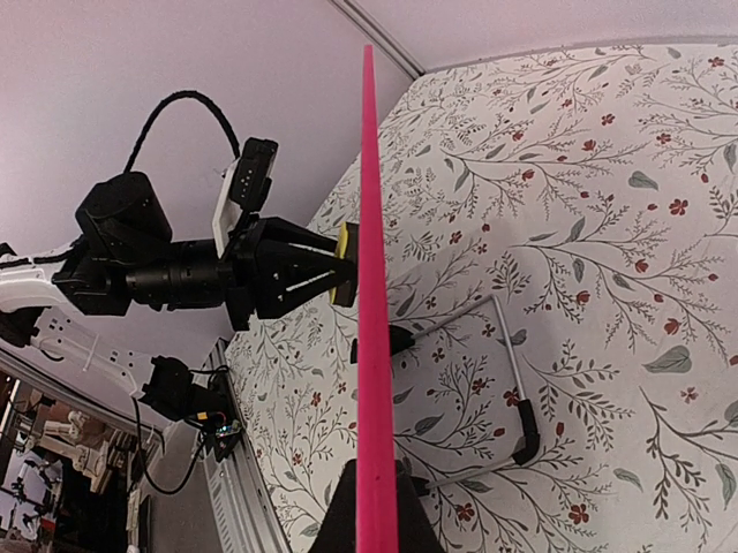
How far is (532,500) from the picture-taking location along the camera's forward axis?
0.222 meters

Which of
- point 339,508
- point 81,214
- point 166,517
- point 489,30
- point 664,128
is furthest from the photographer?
point 166,517

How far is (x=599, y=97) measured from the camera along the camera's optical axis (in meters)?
0.356

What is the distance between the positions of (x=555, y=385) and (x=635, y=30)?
1.442 feet

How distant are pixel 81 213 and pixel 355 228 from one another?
230mm

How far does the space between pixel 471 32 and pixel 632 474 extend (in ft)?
2.186

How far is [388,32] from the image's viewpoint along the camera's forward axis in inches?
28.41

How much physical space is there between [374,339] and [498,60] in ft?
2.054

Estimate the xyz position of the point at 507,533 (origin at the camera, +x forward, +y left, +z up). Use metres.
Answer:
(0.220, -0.095, -0.179)

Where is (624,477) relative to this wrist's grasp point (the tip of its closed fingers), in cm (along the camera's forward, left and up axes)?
(9.3, -15.6, -7.4)

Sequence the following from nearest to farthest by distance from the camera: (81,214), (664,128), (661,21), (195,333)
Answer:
(81,214) < (664,128) < (661,21) < (195,333)

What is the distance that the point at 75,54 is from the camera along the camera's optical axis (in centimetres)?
49.2

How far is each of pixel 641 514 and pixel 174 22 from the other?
0.900 meters

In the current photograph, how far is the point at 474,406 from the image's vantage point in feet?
0.985

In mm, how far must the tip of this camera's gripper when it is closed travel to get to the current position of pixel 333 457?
323

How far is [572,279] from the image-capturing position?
290mm

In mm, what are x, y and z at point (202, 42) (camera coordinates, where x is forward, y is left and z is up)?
(601, 316, 436)

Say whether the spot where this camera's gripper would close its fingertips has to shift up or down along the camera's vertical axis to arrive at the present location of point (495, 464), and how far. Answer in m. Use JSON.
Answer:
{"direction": "down", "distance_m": 0.089}

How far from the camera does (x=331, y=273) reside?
320 mm

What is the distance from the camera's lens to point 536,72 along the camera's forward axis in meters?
0.464

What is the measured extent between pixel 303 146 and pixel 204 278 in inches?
20.47

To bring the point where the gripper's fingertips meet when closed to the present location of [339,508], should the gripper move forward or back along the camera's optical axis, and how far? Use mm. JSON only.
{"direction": "back", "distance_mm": 24}

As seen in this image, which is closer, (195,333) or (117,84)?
(117,84)

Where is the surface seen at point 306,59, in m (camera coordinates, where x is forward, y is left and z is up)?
(0.704, 0.131, 0.434)

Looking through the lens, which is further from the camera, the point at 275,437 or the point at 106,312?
the point at 275,437

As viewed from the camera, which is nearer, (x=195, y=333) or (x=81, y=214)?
(x=81, y=214)

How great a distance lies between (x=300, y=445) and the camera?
0.429 meters
